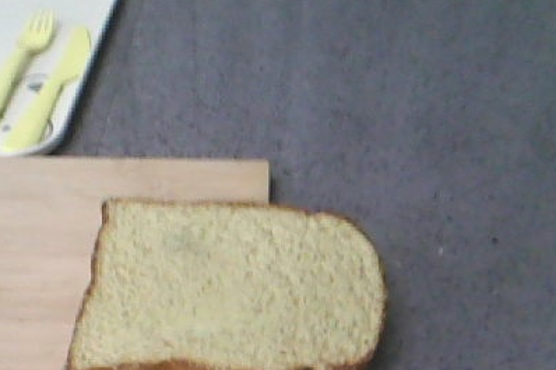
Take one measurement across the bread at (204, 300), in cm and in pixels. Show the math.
True size ≈ 13.9 cm
Edge pixels: (84, 297), (385, 305)
Size in the image = √((385 - 84)² + (305 - 297)²) = 301 px
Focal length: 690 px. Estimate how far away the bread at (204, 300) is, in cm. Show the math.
Depth = focal length × true size / size in the image = 690 × 13.9 / 301 = 31.9 cm
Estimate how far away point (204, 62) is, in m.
0.522
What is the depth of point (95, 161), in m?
0.417
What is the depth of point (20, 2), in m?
0.591
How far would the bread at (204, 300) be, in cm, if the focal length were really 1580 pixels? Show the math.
Depth = focal length × true size / size in the image = 1580 × 13.9 / 301 = 73.0 cm
